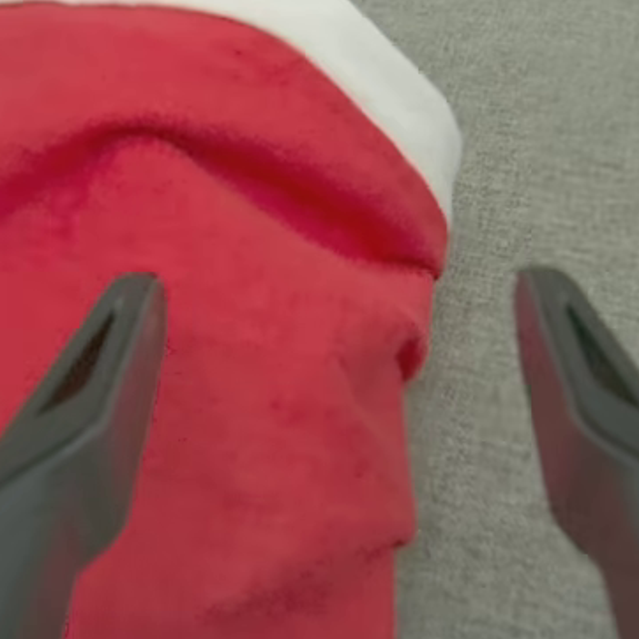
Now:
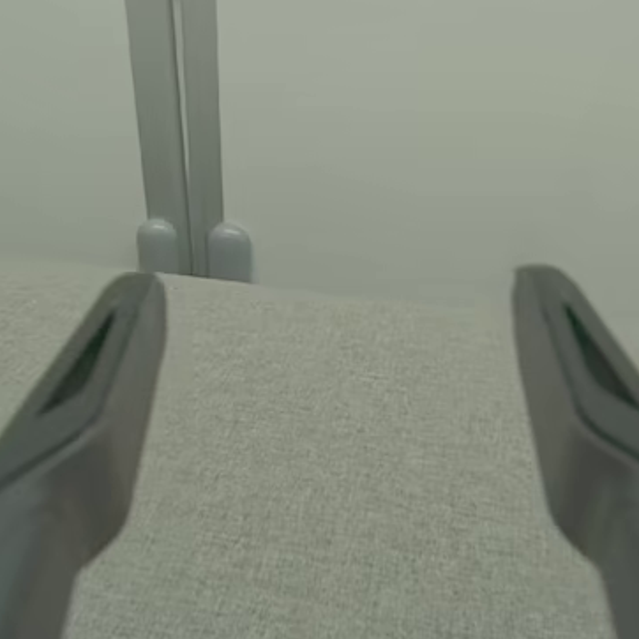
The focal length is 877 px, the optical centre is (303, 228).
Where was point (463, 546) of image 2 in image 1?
out of view
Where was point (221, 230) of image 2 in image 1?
out of view
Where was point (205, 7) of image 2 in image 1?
out of view
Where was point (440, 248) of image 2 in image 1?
out of view
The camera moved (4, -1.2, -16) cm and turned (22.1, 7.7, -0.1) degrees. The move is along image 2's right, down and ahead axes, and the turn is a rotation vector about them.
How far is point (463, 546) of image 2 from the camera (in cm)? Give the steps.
Same point in image 1: out of view, so can't triangulate
Estimated depth ≈ 28.7 cm
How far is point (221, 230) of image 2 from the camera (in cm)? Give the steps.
Same point in image 1: out of view, so can't triangulate
Estimated depth ≈ 79.8 cm
